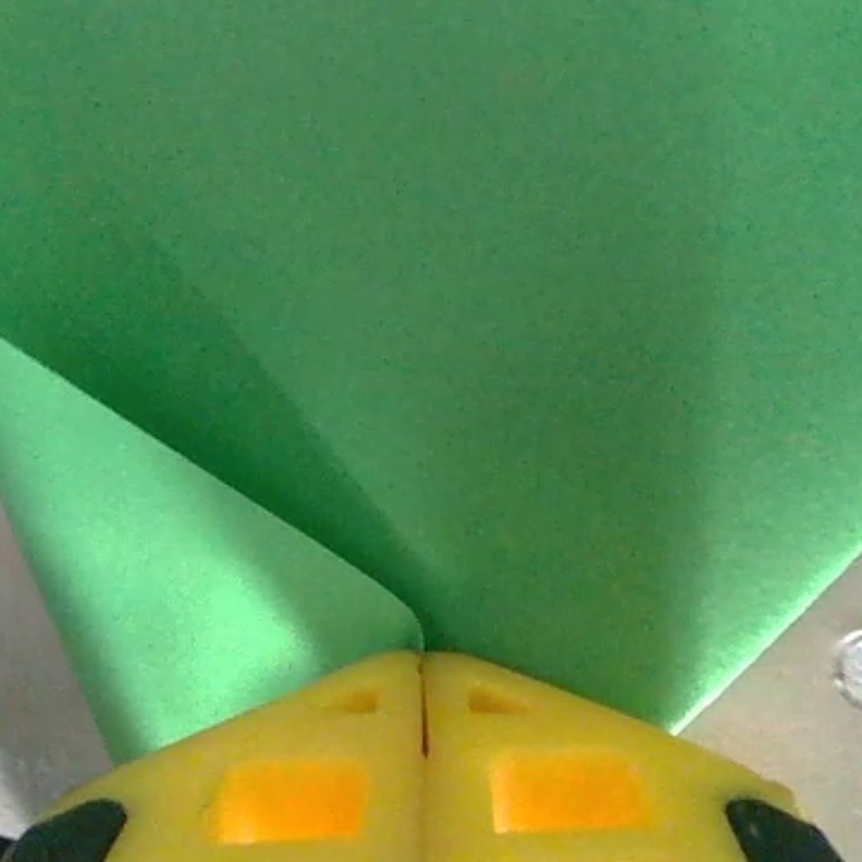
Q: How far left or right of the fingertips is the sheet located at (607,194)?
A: About 1.4 centimeters to the right.
